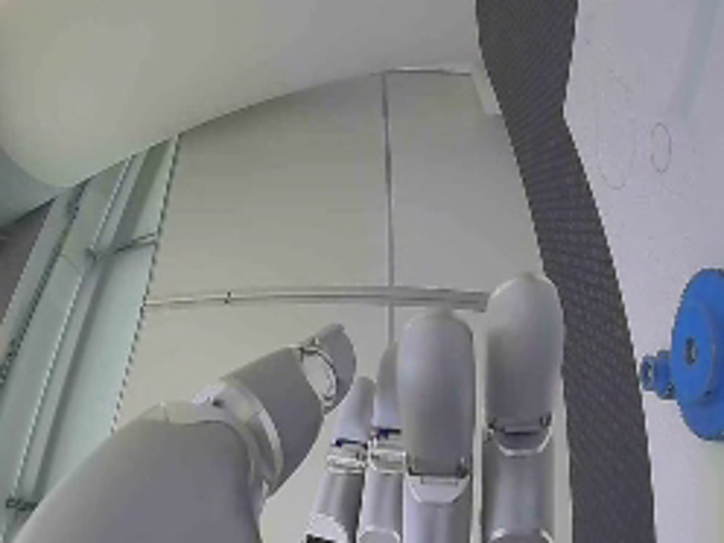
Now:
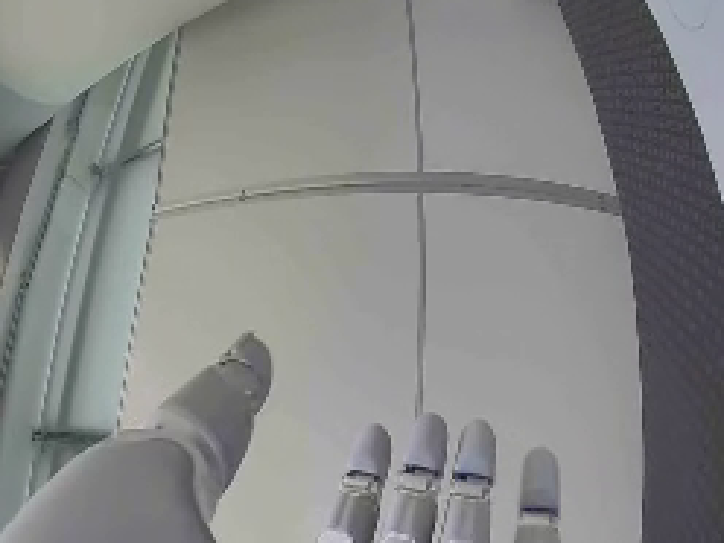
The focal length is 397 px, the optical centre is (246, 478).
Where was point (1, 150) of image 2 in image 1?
[2, 220]
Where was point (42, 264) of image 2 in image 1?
[30, 336]
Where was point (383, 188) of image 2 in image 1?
[357, 299]
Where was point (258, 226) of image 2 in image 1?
[240, 327]
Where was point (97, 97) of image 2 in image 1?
[96, 187]
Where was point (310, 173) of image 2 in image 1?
[291, 282]
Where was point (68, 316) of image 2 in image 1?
[51, 392]
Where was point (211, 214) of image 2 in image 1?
[197, 312]
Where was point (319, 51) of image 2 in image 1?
[305, 167]
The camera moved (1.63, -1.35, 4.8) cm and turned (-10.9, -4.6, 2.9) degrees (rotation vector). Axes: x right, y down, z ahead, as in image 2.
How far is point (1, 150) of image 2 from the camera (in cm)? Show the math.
Same point in image 1: (2, 220)
Lens distortion: too large to triangulate
Estimated depth ≈ 136.9 cm
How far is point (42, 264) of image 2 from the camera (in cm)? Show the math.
Same point in image 1: (30, 336)
Lens distortion: too large to triangulate
Estimated depth ≈ 169.4 cm
